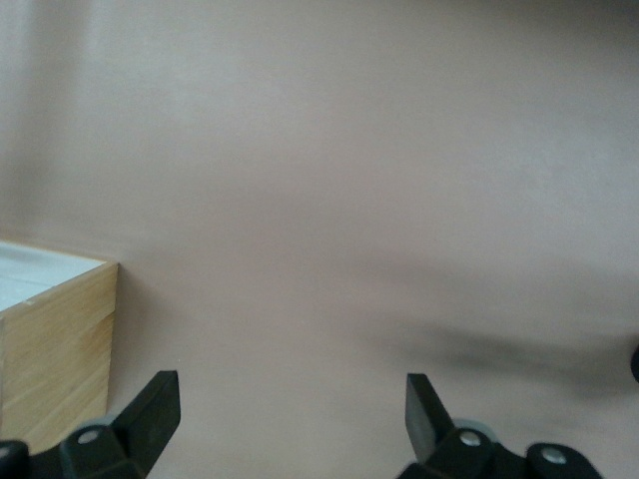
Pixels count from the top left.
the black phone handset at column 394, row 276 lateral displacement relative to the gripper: not in frame
